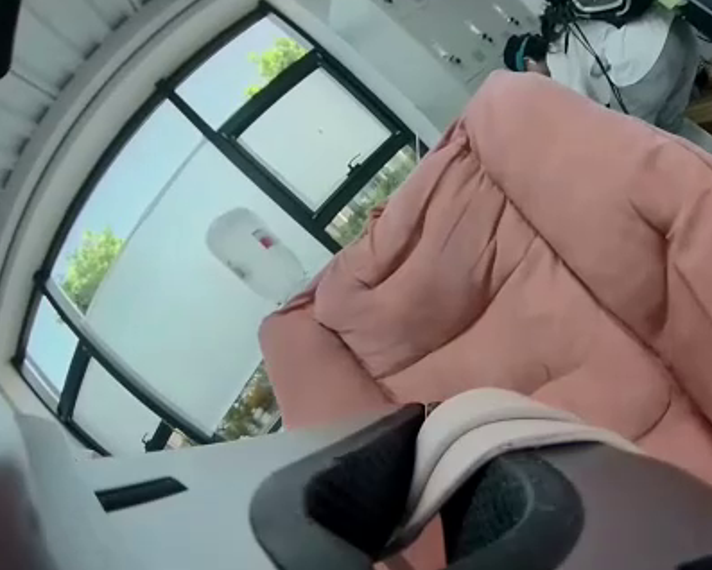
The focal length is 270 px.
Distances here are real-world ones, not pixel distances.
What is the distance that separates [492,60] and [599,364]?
5.117 ft

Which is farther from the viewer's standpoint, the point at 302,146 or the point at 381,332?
the point at 302,146

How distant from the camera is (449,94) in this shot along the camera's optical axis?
1.181 m

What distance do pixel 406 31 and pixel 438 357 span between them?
1.472 metres

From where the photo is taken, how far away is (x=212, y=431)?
6.778 ft

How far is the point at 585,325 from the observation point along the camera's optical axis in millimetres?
273

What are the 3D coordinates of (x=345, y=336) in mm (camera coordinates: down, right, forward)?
(90, -20, 487)

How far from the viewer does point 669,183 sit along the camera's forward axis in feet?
0.449

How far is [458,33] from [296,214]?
1.435m

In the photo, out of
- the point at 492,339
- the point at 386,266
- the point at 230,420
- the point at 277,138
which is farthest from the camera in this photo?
the point at 230,420

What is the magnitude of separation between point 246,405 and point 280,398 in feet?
6.145

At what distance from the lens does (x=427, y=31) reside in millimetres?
1016

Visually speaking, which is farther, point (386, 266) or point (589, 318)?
point (386, 266)

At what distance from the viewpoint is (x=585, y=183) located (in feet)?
0.714

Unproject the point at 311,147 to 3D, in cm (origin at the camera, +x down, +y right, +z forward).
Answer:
(-92.9, -33.8, 179.3)

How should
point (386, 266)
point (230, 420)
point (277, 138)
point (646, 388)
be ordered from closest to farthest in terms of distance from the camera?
1. point (646, 388)
2. point (386, 266)
3. point (277, 138)
4. point (230, 420)

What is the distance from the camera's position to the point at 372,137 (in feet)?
5.968

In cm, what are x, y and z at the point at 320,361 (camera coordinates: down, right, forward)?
(13.4, -6.6, 48.8)

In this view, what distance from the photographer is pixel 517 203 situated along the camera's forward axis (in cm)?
32.6

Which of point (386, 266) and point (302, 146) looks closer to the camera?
point (386, 266)

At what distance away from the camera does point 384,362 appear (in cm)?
45.5

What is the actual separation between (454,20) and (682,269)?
1626 millimetres

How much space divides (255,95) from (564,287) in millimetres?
2155
